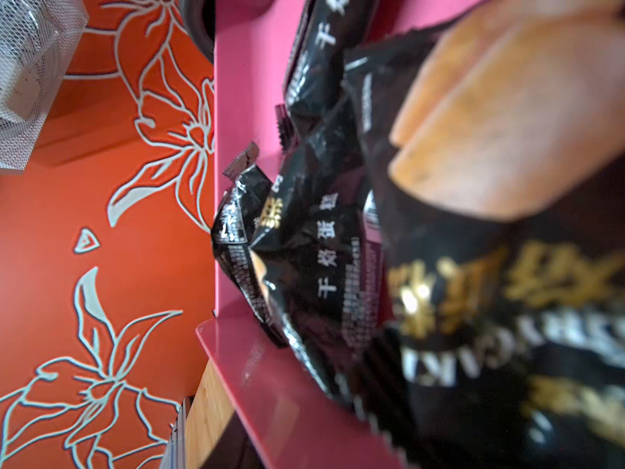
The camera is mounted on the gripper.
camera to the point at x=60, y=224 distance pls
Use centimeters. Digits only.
43.7

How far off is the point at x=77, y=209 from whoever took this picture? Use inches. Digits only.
17.5

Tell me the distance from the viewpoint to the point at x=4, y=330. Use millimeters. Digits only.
422

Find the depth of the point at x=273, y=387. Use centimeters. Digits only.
7.3

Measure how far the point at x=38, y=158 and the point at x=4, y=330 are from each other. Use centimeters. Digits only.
25.9

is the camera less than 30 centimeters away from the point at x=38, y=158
no

